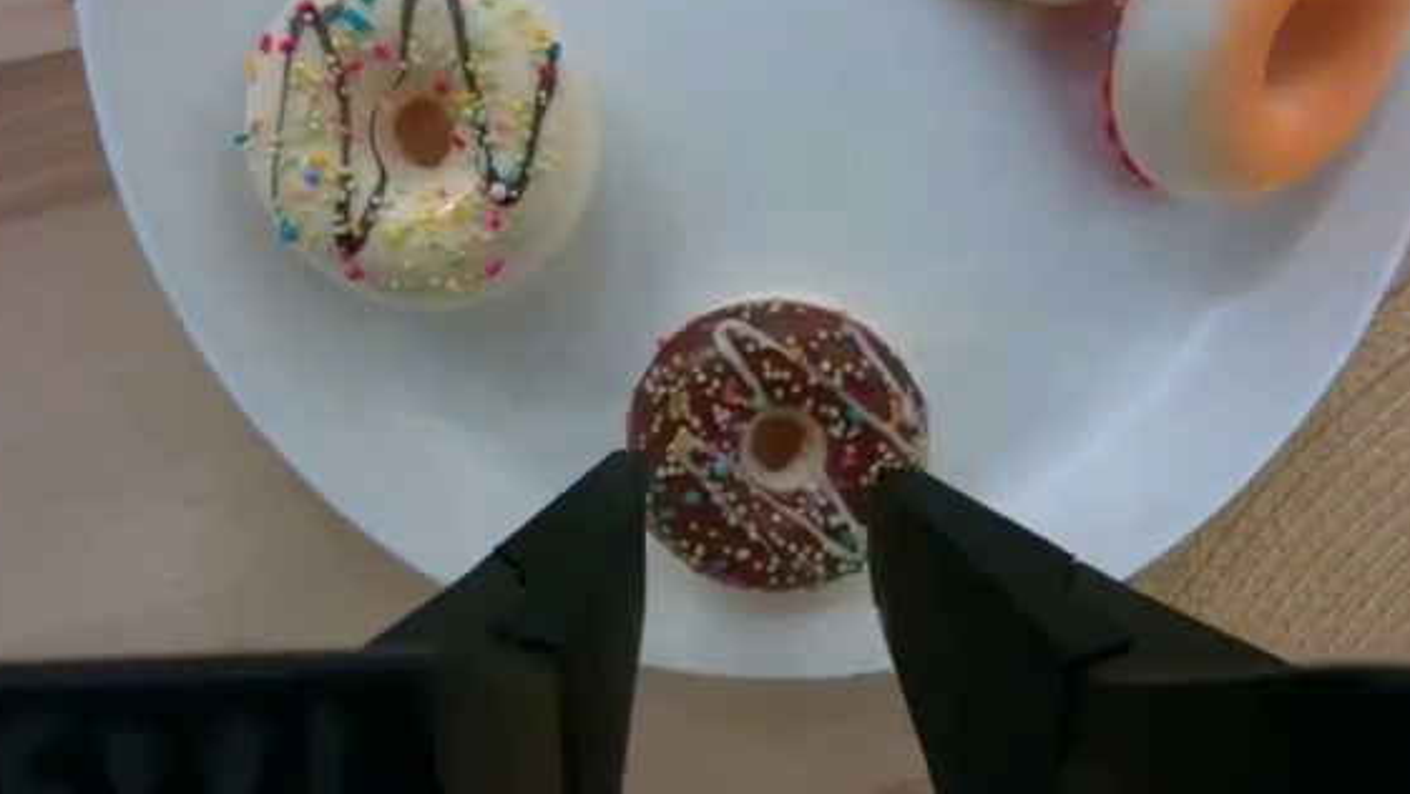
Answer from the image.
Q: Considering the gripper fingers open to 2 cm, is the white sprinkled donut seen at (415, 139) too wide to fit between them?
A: Yep
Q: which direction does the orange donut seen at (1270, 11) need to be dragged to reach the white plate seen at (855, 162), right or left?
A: Left
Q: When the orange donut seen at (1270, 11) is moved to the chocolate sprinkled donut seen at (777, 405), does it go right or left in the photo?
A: Left
